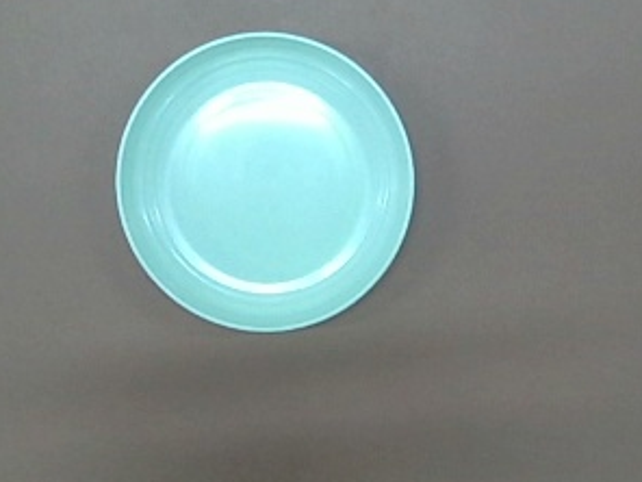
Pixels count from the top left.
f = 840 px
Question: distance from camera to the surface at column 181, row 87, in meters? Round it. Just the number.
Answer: 0.56

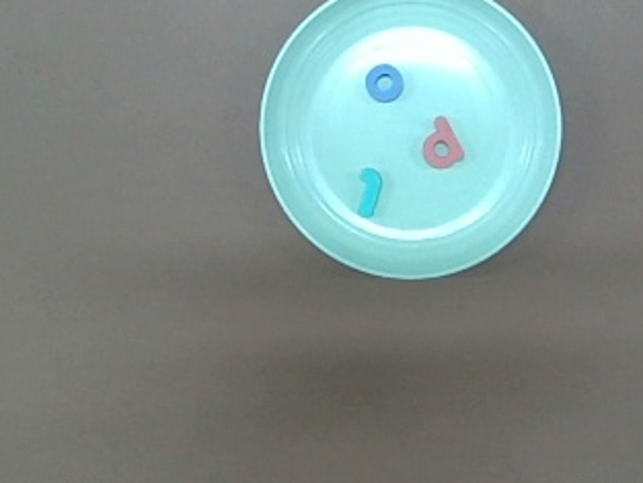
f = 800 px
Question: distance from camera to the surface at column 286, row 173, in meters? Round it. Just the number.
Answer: 0.53

